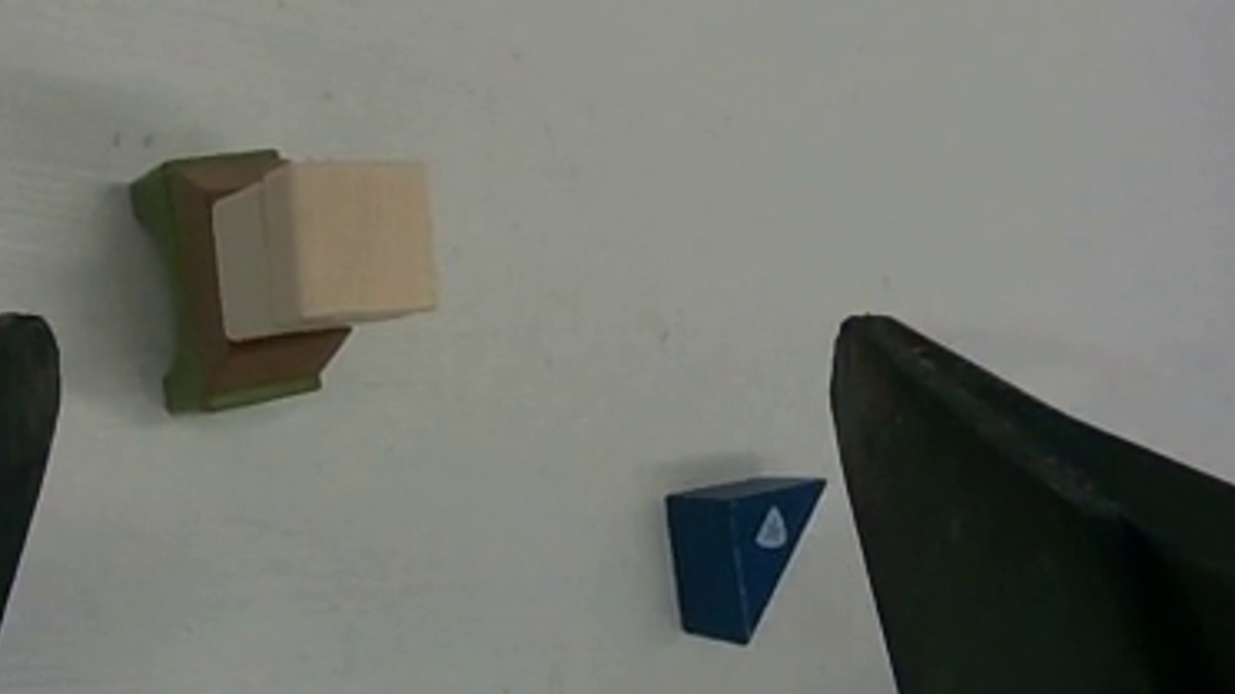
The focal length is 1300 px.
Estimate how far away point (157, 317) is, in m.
0.324
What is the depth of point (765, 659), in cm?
40.5
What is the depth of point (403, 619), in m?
0.344
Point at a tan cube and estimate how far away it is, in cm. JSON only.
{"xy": [323, 250], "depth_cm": 24.4}
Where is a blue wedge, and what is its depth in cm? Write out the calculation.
Position in the image: (745, 556)
Endpoints: (745, 483), (745, 642)
Size in pixels = 642 - 483 = 159 px
Physical size ~ 4.5 cm
Distance from the camera = focal length * physical size / size in pixels = 1300 * 4.5 / 159 = 36.8 cm
